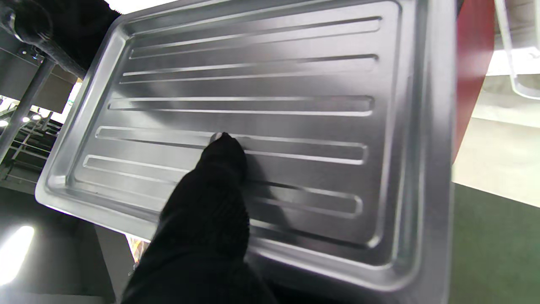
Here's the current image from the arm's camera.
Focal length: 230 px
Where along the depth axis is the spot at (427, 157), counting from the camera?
8.0 centimeters
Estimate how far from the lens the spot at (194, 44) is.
15.8 centimeters
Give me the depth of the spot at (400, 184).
8.4 centimeters
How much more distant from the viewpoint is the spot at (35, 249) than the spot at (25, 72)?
243.5 centimeters
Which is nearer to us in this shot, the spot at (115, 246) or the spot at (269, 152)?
the spot at (269, 152)
